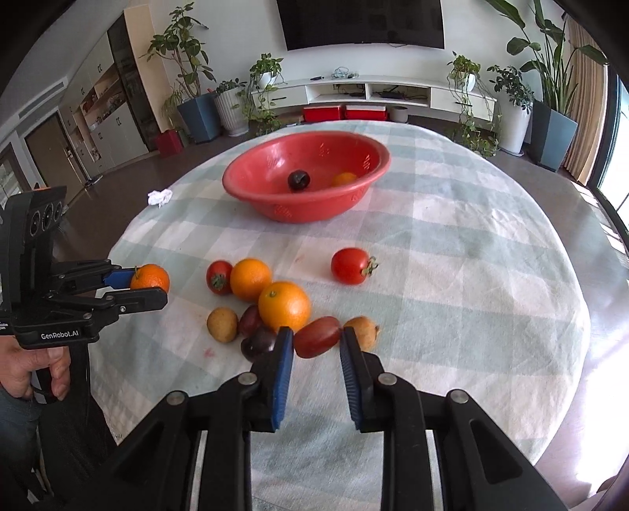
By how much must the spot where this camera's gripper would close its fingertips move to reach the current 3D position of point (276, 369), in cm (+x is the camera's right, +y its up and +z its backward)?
(-1.6, 0.0, 4.3)

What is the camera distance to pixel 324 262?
0.739 feet

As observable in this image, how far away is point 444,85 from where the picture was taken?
3.977 ft

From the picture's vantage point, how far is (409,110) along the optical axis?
1.676m

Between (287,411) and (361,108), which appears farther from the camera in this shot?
(361,108)

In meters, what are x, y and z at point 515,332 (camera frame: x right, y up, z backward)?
(0.168, -0.050, -0.146)

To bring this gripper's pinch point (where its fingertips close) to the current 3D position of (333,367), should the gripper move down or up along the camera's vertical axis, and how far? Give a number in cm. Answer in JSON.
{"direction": "down", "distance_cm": 3.2}

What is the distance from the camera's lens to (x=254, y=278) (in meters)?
0.192

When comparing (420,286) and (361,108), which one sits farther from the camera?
(361,108)

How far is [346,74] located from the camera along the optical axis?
1.530 metres

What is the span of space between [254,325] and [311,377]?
6.0 centimetres

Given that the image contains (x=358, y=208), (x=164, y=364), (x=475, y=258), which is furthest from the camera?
(x=358, y=208)

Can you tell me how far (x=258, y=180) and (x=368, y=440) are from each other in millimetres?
314

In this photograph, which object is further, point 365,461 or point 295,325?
point 295,325

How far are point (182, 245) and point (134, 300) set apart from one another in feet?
0.490

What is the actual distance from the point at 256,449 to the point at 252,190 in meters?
0.279

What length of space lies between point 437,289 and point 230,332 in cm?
17.5

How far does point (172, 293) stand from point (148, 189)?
2.189m

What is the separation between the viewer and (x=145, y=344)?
0.192 meters

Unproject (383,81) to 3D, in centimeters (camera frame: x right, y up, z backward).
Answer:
(52.2, 146.7, -135.5)

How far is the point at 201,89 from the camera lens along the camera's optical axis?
1777 mm

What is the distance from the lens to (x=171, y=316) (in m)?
0.210

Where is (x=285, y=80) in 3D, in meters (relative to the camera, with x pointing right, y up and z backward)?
(-0.286, 1.809, -1.724)

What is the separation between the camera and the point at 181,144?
2.191m

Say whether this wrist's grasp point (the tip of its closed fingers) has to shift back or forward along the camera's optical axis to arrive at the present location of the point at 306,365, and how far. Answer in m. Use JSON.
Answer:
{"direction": "forward", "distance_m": 0.038}

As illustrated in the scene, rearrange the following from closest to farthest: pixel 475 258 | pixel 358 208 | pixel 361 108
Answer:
1. pixel 475 258
2. pixel 358 208
3. pixel 361 108

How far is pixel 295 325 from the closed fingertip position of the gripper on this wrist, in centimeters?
4.1
